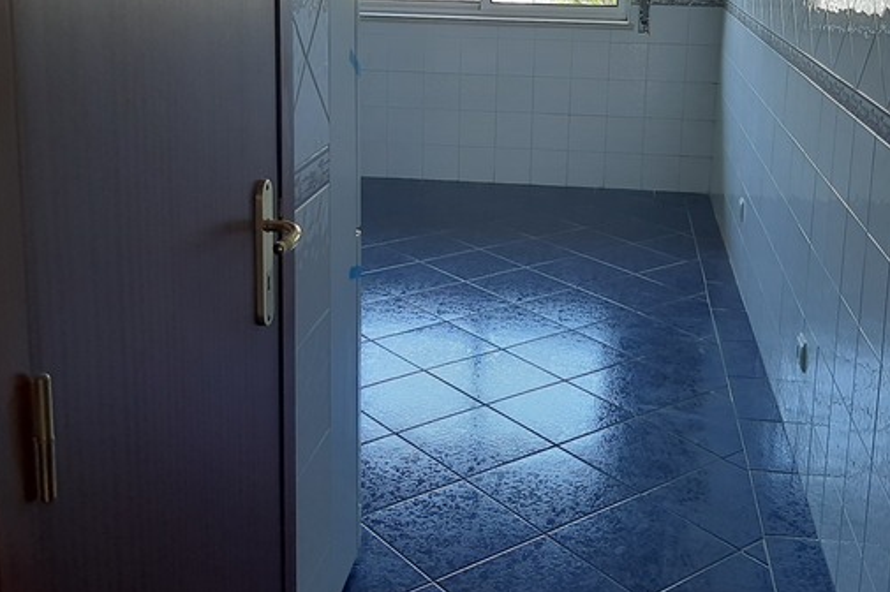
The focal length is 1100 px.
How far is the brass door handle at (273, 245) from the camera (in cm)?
135.9
